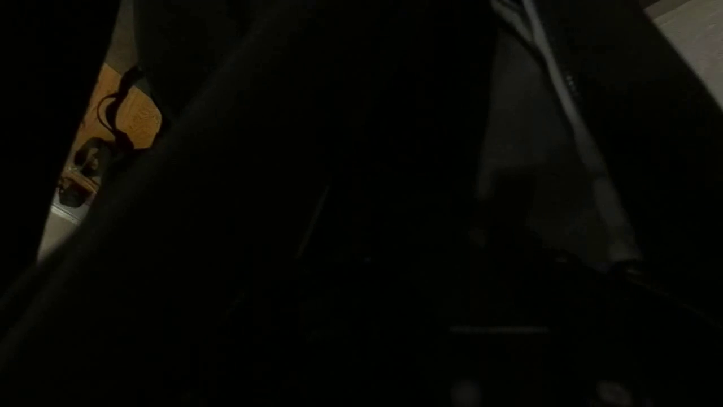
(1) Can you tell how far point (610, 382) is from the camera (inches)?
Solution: 2.8 inches.
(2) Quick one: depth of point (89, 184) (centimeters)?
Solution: 225.5 centimeters.
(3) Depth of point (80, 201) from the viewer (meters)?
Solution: 2.364 meters.
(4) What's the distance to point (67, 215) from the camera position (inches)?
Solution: 95.2 inches.
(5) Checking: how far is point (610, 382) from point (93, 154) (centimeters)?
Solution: 229.4 centimeters.
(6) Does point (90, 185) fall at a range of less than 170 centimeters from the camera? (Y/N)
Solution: N.
